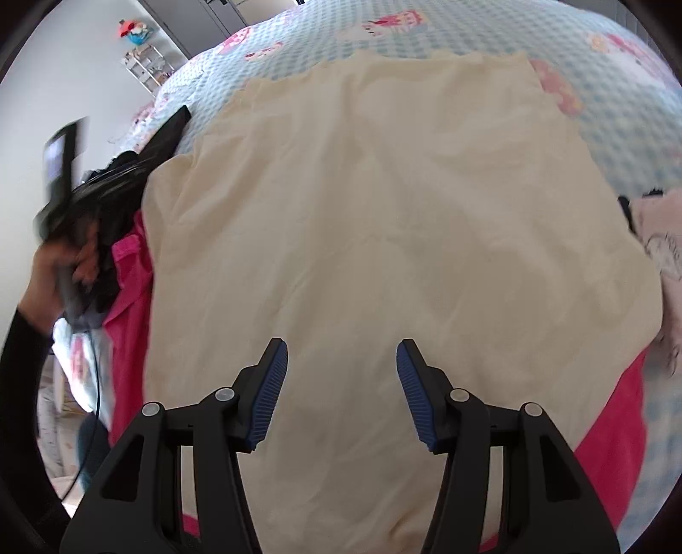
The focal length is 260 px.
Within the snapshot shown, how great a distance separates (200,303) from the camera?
0.18 metres

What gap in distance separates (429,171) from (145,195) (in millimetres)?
290

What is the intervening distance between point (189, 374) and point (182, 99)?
0.85 m

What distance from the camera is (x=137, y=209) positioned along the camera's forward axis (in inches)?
9.85

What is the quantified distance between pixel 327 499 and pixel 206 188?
280mm

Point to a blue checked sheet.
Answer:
(426, 34)

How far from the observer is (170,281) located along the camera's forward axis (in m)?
0.20

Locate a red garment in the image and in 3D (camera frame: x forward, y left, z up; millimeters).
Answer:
[128, 298], at (220, 234, -25)

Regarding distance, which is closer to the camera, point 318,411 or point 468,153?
point 318,411

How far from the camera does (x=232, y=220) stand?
0.22 m

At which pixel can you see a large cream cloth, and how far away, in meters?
[384,239], 0.159 meters

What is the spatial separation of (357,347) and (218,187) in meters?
0.21

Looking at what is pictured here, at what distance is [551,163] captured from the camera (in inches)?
5.32

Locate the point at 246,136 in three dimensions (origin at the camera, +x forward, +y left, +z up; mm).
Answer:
(285, 118, 178)

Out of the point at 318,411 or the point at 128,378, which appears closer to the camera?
the point at 318,411

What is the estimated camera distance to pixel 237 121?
0.32m

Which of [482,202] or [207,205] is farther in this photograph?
[207,205]

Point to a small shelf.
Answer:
(145, 68)

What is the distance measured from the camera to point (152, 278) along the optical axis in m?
0.22

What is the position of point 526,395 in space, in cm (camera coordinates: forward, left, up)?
(9.3, -9.0, -5.7)

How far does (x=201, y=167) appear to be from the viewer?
0.794ft

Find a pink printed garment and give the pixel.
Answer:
[661, 256]
